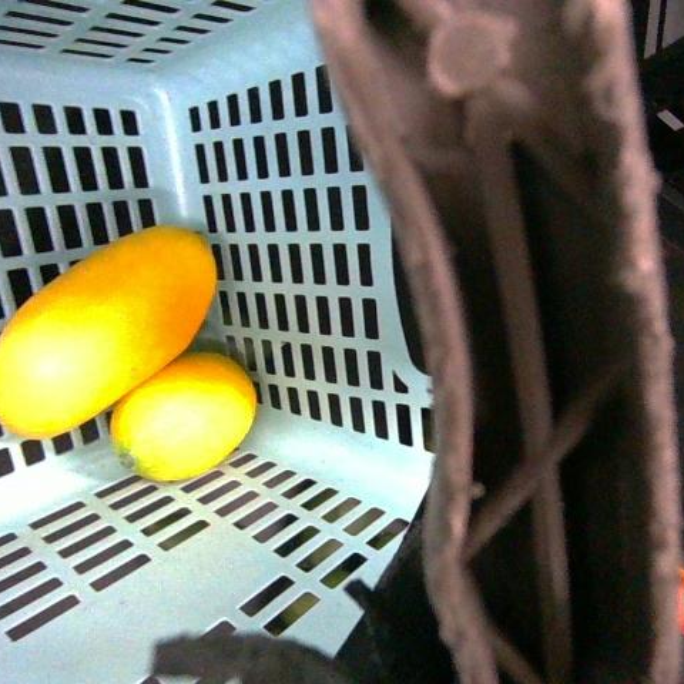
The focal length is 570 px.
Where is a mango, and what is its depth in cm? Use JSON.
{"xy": [100, 351], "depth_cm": 23.6}
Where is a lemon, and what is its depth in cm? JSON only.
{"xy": [185, 415], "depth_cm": 27.6}
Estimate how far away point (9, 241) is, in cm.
25.2
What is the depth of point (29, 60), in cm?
24.5
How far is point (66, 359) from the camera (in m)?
0.228
